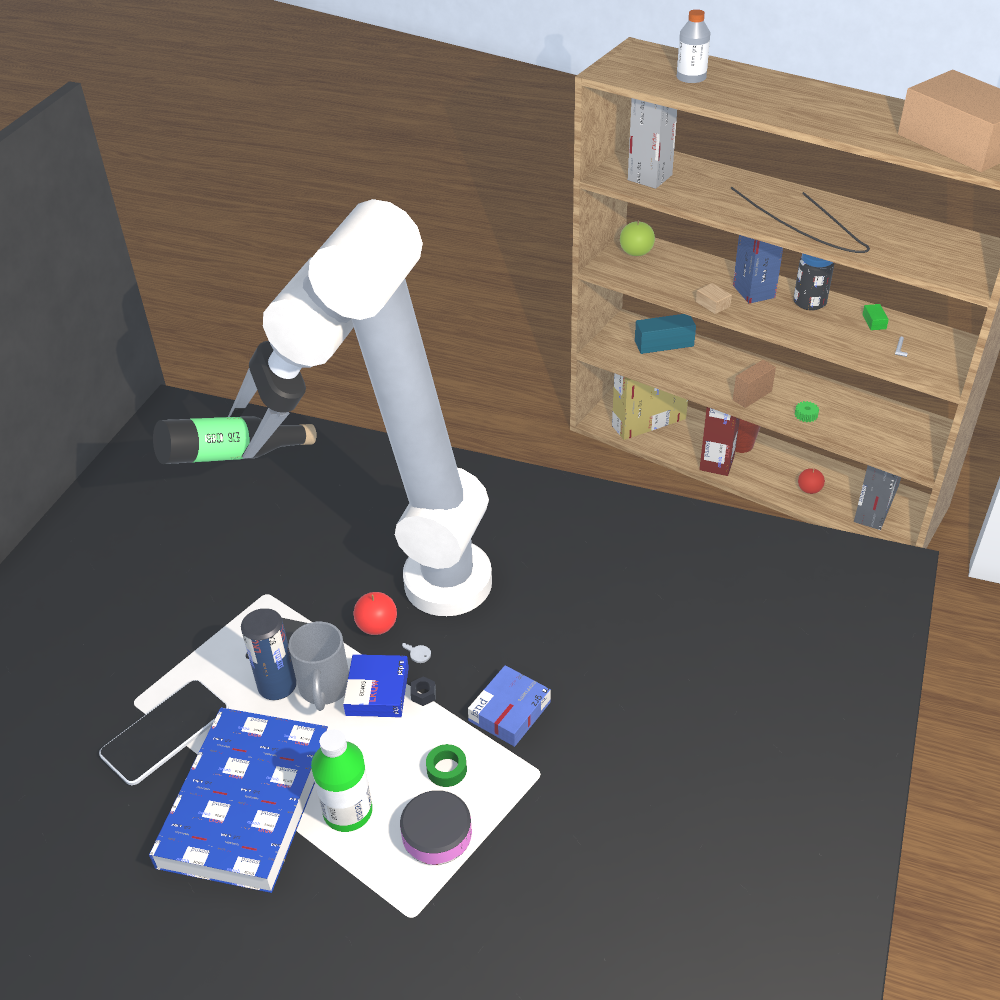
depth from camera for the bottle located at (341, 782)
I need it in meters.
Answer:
1.38 meters
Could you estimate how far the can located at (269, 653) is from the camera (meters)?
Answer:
1.53 meters
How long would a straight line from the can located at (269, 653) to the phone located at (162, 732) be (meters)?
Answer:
0.18 meters
